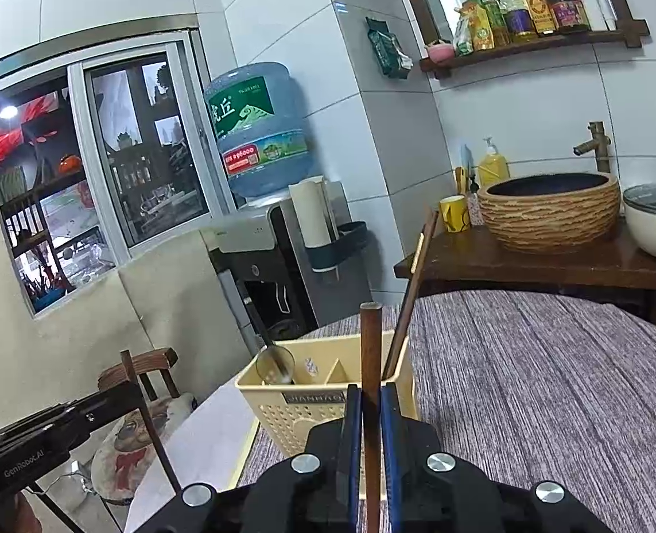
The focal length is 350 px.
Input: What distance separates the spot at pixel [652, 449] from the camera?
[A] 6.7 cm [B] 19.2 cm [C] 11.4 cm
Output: B
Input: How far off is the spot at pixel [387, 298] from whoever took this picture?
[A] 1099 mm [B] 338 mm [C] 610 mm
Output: A
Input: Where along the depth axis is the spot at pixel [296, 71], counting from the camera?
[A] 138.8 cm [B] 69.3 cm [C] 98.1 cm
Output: C
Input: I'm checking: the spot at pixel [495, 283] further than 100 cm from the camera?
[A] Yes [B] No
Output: B
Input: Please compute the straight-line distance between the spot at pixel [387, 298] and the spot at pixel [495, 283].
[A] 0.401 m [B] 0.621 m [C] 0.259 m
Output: A
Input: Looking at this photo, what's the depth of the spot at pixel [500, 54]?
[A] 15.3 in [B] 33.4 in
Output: B
